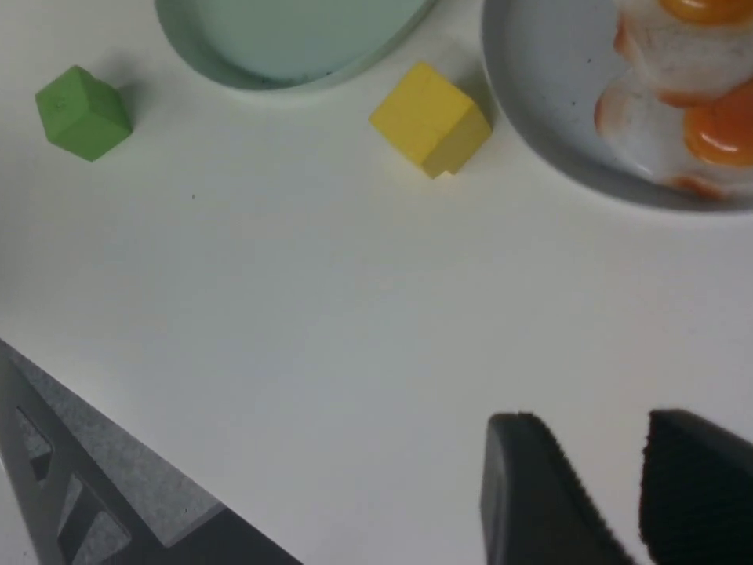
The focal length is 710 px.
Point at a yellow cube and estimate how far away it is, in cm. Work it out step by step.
Position in the image: (430, 120)
Edges: (394, 89), (470, 155)
Span in the image = sqrt((470 - 394)**2 + (155 - 89)**2) = 101 px
True span ~ 4.6 cm
Depth = focal length * true span / span in the image = 710 * 4.6 / 101 = 32.3 cm
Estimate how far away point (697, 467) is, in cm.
10.0
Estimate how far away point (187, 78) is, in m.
0.417
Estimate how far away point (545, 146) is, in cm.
30.3
